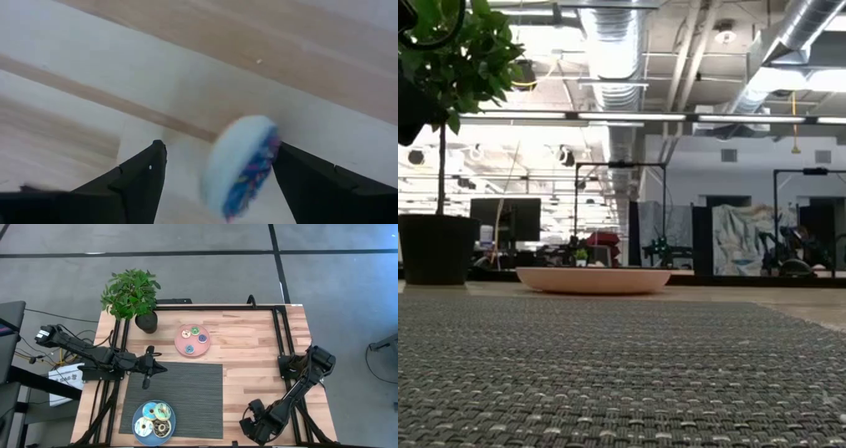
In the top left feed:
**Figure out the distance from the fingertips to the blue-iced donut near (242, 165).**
18 millimetres

